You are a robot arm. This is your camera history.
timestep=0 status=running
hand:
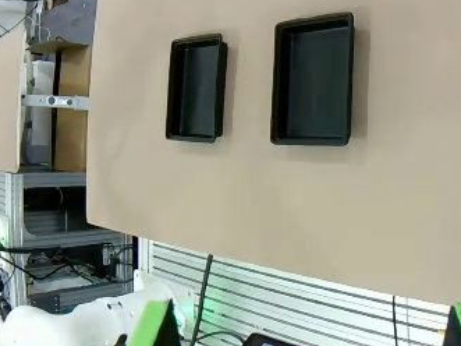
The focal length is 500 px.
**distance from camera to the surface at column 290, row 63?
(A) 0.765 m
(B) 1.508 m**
(A)

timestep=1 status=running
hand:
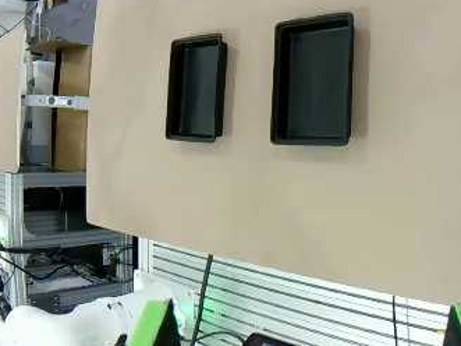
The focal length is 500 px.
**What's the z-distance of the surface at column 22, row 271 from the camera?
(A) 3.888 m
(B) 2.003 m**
(B)

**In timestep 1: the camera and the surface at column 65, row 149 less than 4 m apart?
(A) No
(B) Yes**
(B)

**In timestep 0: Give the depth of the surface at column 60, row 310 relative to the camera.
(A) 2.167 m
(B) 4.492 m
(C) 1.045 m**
(A)

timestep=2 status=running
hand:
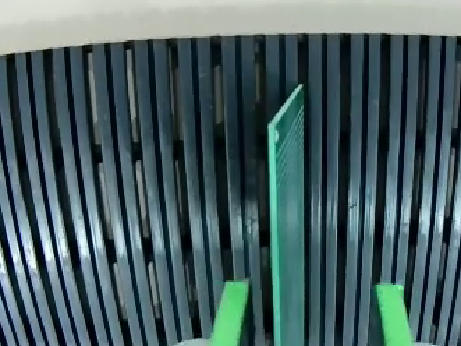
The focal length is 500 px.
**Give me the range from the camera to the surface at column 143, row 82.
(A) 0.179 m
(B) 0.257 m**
(A)

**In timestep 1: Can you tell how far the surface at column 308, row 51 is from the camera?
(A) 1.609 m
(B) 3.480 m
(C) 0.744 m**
(C)

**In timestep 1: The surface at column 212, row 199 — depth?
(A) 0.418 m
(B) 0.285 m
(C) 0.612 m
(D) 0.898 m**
(D)

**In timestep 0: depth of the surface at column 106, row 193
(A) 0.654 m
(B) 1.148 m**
(B)

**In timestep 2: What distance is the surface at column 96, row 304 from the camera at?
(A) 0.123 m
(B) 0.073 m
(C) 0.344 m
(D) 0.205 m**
(D)

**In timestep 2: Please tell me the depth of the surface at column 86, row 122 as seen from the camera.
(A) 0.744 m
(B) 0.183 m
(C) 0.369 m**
(B)

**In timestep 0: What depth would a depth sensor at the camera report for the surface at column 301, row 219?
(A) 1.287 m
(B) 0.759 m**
(B)

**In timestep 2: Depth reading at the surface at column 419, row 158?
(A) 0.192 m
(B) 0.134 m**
(A)

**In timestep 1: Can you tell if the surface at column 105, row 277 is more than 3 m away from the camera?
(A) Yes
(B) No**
(B)

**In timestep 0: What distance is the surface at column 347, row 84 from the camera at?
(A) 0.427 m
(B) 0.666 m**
(B)

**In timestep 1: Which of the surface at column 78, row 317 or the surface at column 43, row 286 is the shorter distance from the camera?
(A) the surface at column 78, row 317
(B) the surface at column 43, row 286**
(A)

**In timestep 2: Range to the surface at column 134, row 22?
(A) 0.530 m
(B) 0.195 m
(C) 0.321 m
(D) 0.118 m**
(B)

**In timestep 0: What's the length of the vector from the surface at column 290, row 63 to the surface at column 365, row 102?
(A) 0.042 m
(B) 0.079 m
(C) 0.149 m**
(C)

